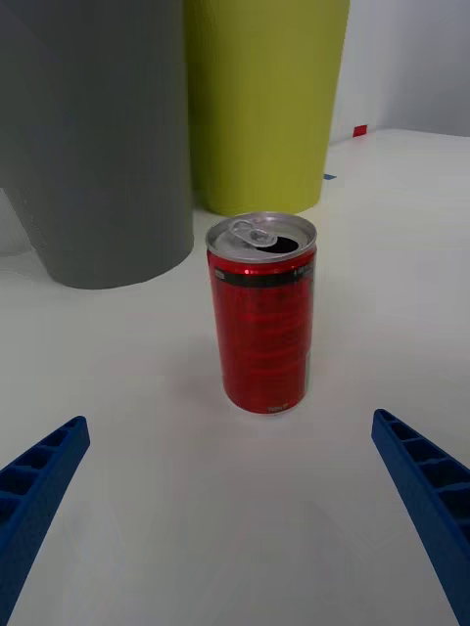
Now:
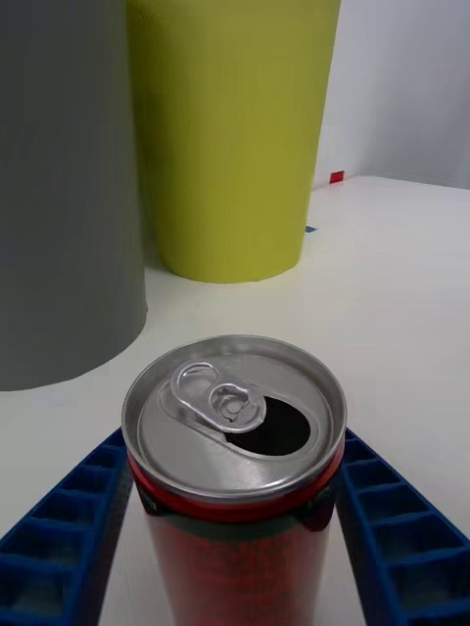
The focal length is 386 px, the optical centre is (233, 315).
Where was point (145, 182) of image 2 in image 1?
[189, 135]
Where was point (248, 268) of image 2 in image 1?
[273, 206]
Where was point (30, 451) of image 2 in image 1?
[121, 321]
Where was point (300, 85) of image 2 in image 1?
[316, 48]
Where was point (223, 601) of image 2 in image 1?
[254, 338]
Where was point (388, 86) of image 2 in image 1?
[411, 38]
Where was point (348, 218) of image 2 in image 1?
[364, 167]
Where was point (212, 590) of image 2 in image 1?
[249, 331]
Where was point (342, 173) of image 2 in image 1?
[365, 127]
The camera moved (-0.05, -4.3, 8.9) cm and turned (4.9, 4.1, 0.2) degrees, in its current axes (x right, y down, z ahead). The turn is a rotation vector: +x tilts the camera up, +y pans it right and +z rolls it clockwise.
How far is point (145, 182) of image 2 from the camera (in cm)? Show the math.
In image 1: (189, 135)
Lens distortion: small
Corrected for the turn = (189, 135) rotated by (-4.9, -4.1, -0.2) degrees = (162, 172)
Disparity in x = 162 - 145 = 17 px
Pixels from centre = 162 - 233 = -71 px
Depth = (focal length · move right - pixels from centre · move ahead) / disparity = (386 · (-0.05) - (-71) · 8.9) / 17 = (-19.3 - (-631.9)) / 17 = 612.6 / 17 = 36.0 cm
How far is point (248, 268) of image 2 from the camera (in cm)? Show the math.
In image 1: (273, 206)
Lens distortion: small
Corrected for the turn = (273, 206) rotated by (-4.9, -4.1, -0.2) degrees = (244, 241)
Disparity in y = 241 - 268 = -27 px
Pixels from centre = 241 - 315 = -74 px
Depth = (focal length · move down - pixels from centre · move ahead) / disparity = (386 · (-4.3) - (-74) · 8.9) / (-27) = (-1659.8 - (-658.6)) / (-27) = -1001.2 / (-27) = 37.1 cm
